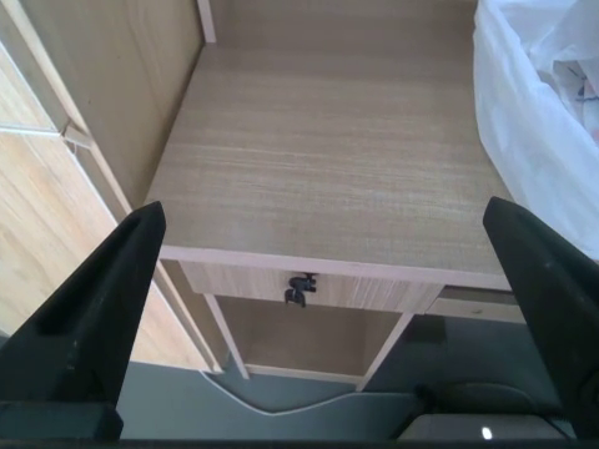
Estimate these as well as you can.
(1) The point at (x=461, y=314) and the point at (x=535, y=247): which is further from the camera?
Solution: point at (x=461, y=314)
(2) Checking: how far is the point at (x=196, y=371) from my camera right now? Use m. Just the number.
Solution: 1.028
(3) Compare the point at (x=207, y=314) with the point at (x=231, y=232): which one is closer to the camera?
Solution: point at (x=231, y=232)
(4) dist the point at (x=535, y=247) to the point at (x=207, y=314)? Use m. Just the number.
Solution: 0.735
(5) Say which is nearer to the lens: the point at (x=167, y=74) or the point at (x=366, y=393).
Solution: point at (x=167, y=74)
